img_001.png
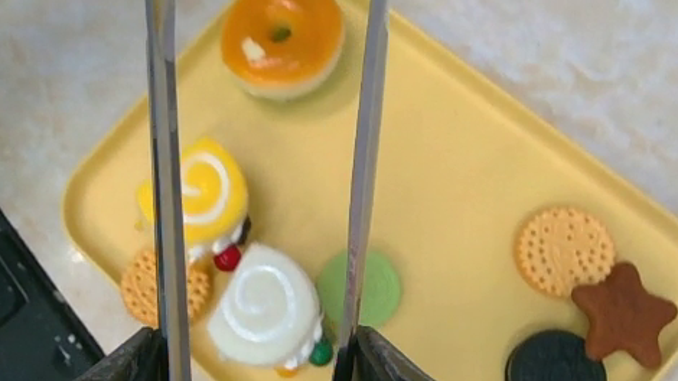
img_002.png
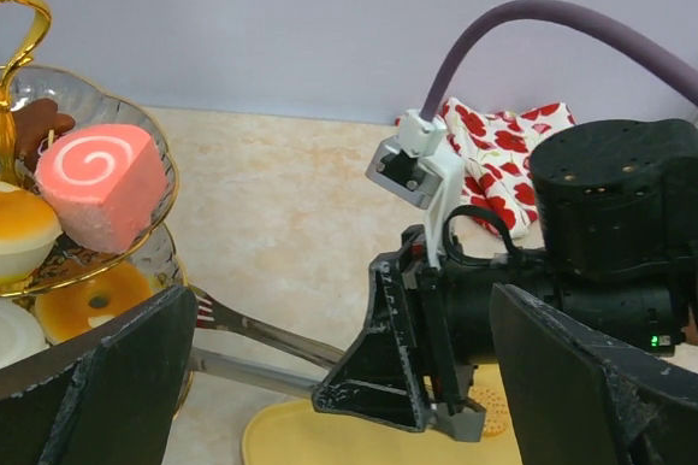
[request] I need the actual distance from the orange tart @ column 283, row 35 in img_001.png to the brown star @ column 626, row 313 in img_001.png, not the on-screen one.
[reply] roughly 0.226 m
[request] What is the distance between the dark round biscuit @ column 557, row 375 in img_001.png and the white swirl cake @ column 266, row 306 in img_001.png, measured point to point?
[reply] roughly 0.147 m
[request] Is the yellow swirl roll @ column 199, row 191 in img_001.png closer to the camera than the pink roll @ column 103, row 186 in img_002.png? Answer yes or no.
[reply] no
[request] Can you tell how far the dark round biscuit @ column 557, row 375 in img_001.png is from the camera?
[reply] roughly 0.305 m
